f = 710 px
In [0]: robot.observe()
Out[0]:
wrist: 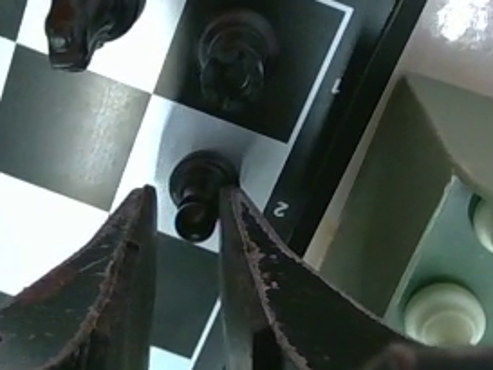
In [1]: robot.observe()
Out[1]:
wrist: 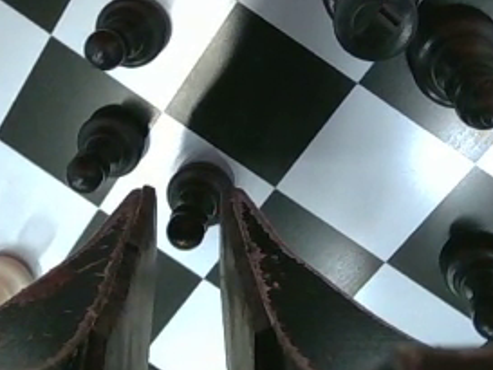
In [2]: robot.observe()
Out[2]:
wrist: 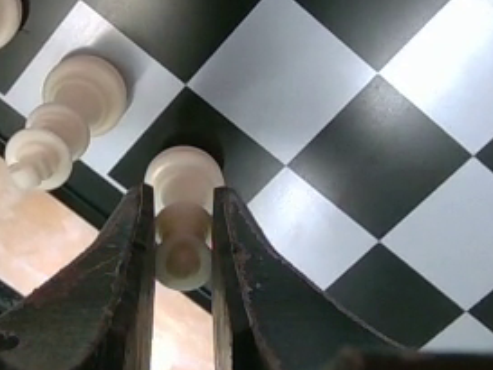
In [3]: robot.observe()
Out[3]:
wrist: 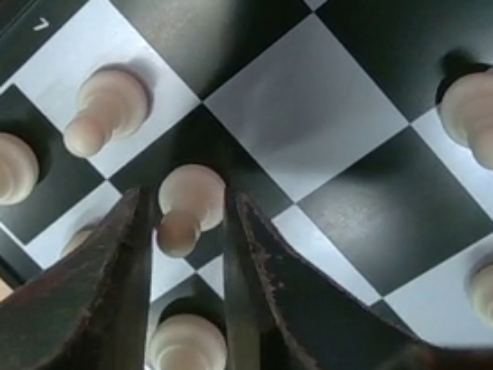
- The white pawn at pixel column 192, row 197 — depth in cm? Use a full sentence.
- The distance from the camera to the white pawn at pixel column 192, row 197 comes out to 15.8 centimeters.
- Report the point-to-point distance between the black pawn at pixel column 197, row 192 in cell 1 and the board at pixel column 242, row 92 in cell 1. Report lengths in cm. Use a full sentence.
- Between the black pawn at pixel column 197, row 192 in cell 1 and the board at pixel column 242, row 92 in cell 1, the distance is 2.4 centimeters.
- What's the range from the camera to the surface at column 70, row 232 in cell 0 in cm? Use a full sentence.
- The depth at the surface at column 70, row 232 in cell 0 is 16.7 centimeters.
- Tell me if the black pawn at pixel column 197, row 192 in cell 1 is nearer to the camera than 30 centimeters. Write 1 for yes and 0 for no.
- 1
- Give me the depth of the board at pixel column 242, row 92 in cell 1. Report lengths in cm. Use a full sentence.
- From where the picture was taken, the board at pixel column 242, row 92 in cell 1 is about 15.9 centimeters away.
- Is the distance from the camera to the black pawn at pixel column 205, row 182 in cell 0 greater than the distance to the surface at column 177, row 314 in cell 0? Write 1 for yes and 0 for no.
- 0
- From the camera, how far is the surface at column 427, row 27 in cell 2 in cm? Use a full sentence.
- The surface at column 427, row 27 in cell 2 has a depth from the camera of 15.9 centimeters.
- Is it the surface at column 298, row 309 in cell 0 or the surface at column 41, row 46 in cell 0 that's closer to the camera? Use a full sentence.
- Out of the surface at column 298, row 309 in cell 0 and the surface at column 41, row 46 in cell 0, closest to the camera is the surface at column 298, row 309 in cell 0.
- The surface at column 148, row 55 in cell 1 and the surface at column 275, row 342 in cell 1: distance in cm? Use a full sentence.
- Measured point to point, the surface at column 148, row 55 in cell 1 and the surface at column 275, row 342 in cell 1 are 9.1 centimeters apart.
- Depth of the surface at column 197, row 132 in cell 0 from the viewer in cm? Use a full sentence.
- The estimated depth of the surface at column 197, row 132 in cell 0 from the camera is 15.6 centimeters.
